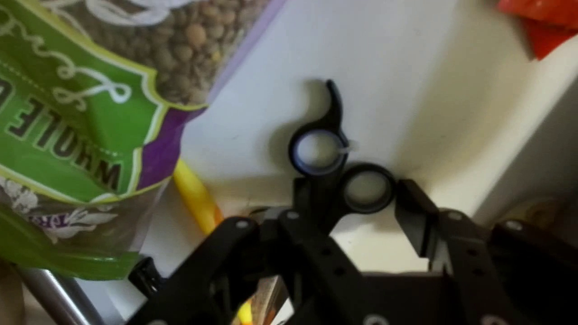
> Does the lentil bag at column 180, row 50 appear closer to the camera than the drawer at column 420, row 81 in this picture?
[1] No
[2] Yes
2
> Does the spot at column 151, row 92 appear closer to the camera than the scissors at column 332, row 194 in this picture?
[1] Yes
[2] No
1
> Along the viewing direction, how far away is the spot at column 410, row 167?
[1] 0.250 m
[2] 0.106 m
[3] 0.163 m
3
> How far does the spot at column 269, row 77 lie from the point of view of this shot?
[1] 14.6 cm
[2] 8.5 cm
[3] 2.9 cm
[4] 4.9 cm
1
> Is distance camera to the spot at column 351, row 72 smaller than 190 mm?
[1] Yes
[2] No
1
